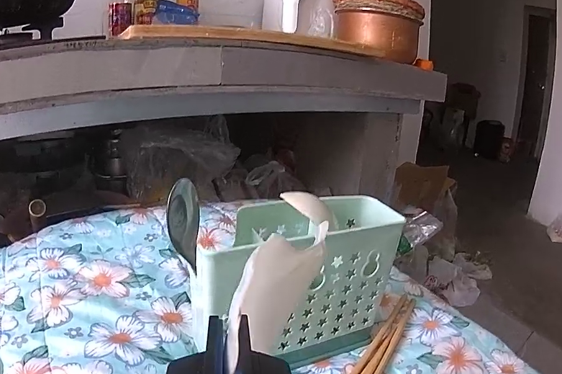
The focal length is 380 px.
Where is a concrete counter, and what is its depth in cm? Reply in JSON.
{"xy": [164, 82], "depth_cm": 47.0}
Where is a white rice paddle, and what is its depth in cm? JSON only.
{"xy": [276, 274], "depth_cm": 13.8}
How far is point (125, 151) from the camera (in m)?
0.712
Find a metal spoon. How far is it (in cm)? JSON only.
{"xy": [185, 218], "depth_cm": 28.0}
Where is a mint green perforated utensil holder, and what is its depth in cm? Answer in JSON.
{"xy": [353, 278], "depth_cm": 31.3}
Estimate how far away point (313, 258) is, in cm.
15.7
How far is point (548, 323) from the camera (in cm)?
108.9
